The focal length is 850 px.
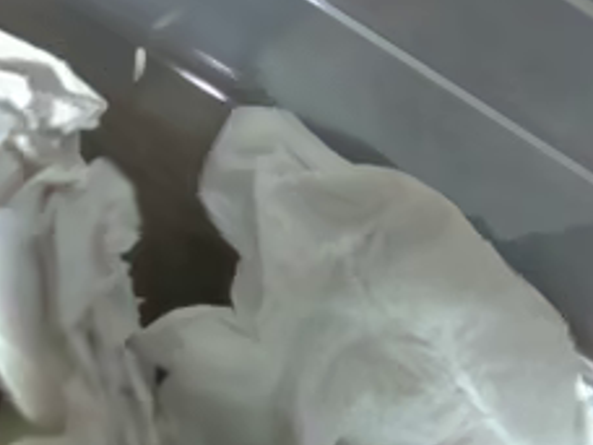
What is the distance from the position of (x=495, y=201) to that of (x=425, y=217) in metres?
0.037

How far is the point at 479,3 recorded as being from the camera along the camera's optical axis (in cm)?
19.2

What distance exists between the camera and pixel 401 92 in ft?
0.610

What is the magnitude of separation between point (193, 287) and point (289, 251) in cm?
2.7

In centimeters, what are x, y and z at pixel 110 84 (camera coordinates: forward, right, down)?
(17.1, -3.8, -2.8)

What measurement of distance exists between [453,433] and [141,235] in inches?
2.81

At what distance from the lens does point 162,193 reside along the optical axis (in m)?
0.172

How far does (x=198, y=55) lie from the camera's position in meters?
0.176

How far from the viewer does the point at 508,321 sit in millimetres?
153

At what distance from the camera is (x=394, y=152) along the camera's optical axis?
0.183m

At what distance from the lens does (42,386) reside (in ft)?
0.423

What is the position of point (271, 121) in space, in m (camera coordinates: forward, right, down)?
(0.170, -0.005, -0.020)

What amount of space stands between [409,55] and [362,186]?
43mm

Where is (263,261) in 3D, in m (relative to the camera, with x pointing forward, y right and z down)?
(0.156, -0.006, 0.007)

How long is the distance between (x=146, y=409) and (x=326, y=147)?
0.067 meters

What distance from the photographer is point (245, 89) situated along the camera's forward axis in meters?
0.177

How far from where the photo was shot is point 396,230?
0.512 ft
